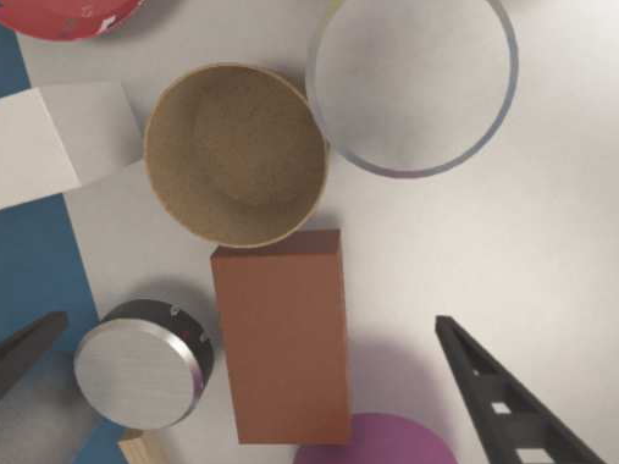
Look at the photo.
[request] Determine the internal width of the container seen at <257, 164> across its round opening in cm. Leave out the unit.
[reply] 9
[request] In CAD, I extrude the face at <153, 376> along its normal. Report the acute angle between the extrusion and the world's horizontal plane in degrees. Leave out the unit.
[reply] 90
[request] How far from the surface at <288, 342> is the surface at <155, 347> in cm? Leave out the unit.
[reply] 9
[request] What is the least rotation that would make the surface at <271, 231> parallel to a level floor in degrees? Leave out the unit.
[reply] 87
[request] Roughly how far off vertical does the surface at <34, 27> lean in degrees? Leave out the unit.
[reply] 26
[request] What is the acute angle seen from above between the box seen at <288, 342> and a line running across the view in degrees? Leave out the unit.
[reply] 85
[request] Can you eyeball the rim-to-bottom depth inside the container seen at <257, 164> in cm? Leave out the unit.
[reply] 6
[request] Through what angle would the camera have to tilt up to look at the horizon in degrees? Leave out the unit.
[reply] 69
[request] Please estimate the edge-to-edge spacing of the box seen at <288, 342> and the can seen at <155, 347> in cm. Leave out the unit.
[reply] 2
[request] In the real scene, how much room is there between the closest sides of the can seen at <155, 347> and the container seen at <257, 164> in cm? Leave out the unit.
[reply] 9
